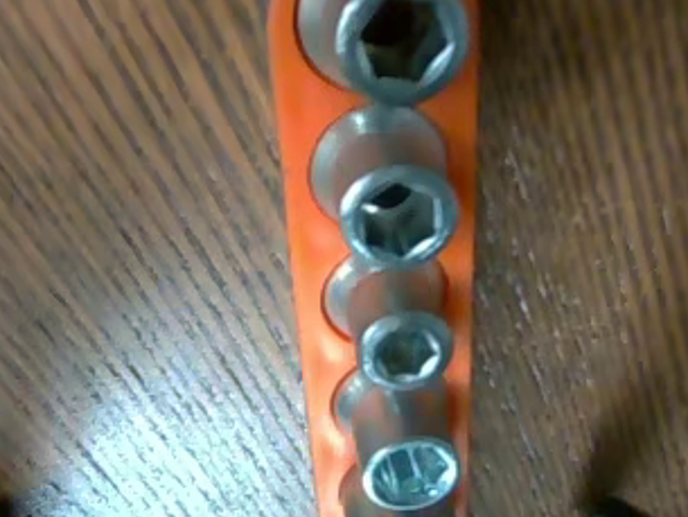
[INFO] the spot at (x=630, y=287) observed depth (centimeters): 8.4
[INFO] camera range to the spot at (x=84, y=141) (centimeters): 7.0
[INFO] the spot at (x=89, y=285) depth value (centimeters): 7.7
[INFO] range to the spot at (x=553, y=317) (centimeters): 8.5
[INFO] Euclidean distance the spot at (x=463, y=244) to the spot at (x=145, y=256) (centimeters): 3.3
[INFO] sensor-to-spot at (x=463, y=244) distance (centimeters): 6.5
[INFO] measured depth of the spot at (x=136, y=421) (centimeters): 8.7
